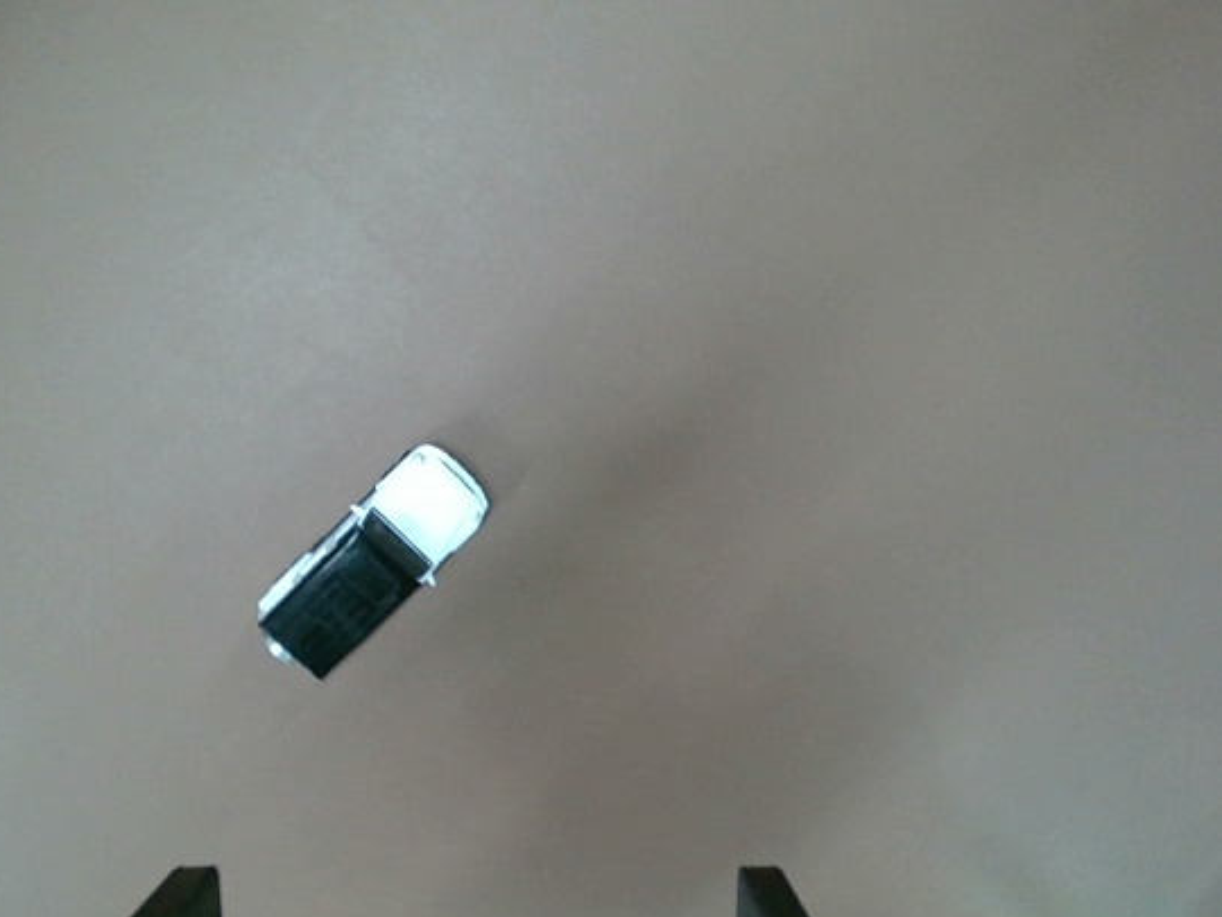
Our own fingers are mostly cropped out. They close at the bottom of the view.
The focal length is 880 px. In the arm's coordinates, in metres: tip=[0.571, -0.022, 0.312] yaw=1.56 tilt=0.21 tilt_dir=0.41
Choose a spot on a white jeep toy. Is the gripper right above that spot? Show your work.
White jeep toy: at (369, 560)
Spot straight below the gripper: (465, 520)
Error right in the image ≈ -0.048 m
Error up in the image ≈ -0.014 m
Image right, in the arm's axes = (cos(yaw), sin(yaw)) = (cos(1.56), sin(1.56)) = (0.011, 1.000)
Image up, in the arm's axes = (-sin(yaw), cos(yaw)) = (-1.000, 0.011)
Move = error right · image right + error up · image up = -0.048 · (0.011, 1.000) + (-0.014) · (-1.000, 0.011) = (0.013, -0.048) m
New position = tip + move = (0.571, -0.022) + (0.013, -0.048) = (0.584, -0.070) m
Length of the move = √(0.013² + (-0.048)²) = 0.050 m
Lined up (within 0.02 m)? 0.050 ≥ 0.02, so no
